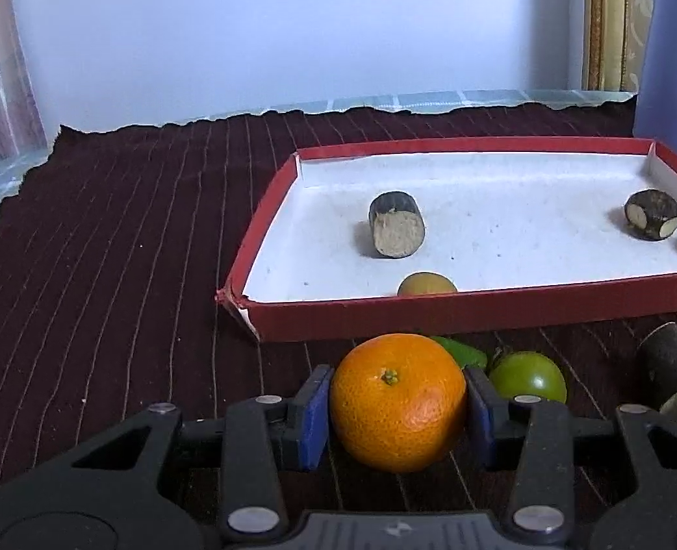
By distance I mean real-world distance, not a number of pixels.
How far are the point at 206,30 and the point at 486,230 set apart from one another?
789mm

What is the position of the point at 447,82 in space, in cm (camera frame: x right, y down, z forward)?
(19.7, -36.0, 84.6)

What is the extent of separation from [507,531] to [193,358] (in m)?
0.218

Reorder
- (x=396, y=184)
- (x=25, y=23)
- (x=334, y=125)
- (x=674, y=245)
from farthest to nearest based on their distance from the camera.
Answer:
(x=25, y=23) → (x=334, y=125) → (x=396, y=184) → (x=674, y=245)

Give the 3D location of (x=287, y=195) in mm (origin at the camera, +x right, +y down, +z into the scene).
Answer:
(-38, -58, 355)

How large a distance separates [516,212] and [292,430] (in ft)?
0.899

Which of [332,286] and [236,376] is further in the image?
[332,286]

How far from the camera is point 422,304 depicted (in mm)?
224

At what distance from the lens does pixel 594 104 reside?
0.569 metres

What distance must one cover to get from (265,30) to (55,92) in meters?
0.555

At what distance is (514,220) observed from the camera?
323mm

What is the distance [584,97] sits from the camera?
1.947ft

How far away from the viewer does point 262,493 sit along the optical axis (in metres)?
0.070

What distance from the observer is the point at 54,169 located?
564 mm

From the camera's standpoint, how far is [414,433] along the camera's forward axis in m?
0.120

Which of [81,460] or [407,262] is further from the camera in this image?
[407,262]

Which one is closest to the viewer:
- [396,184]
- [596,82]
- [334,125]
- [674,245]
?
[674,245]

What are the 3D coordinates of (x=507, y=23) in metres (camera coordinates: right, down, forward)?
(0.295, -0.457, 0.756)

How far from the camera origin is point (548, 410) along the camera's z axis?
94 mm

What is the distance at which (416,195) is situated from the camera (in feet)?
1.199

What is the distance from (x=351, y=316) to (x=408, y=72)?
0.744 metres

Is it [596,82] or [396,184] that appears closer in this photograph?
[396,184]

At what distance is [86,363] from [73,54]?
96.7 cm
